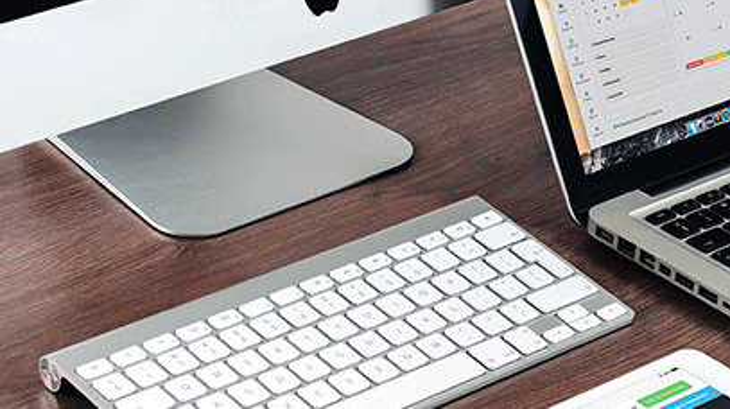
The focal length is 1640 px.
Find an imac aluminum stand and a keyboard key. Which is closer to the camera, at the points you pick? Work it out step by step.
Imac aluminum stand: at (234, 153), depth ≈ 107.2 cm
Keyboard key: at (562, 295), depth ≈ 90.5 cm
Compare the depths: 90.5 < 107.2
Answer: keyboard key
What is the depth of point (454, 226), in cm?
95.8
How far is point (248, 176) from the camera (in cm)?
104.9
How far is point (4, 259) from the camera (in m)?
0.989
